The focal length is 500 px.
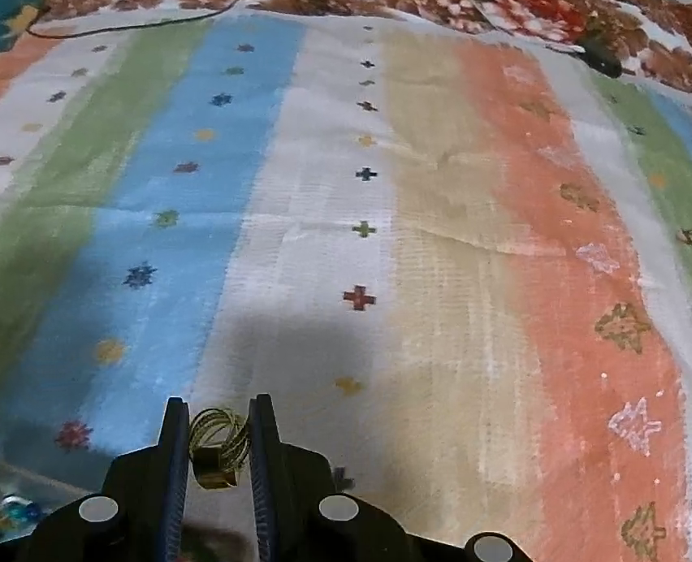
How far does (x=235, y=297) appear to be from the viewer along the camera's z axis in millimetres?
301

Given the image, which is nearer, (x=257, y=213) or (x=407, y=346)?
(x=407, y=346)

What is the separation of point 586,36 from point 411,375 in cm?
67.5

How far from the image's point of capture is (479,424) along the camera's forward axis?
0.261 metres

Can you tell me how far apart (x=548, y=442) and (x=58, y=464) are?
270 millimetres

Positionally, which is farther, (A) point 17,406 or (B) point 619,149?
(B) point 619,149

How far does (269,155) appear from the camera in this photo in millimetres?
396

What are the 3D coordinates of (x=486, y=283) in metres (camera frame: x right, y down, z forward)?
(0.094, 0.001, 0.324)

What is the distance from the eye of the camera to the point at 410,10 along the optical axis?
64.7 centimetres

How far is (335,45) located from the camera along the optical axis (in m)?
0.555

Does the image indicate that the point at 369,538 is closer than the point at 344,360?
Yes

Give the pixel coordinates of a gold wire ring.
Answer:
(218,446)

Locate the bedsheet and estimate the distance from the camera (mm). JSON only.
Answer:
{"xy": [471, 252], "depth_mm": 340}

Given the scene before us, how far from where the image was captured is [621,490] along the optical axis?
0.241 meters

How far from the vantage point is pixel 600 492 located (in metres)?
0.241

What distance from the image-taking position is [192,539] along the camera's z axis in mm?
171

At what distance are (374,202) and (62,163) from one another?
0.271m

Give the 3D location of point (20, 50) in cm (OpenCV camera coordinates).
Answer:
(-44.1, -34.1, 54.6)

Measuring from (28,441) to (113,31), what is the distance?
0.575 meters
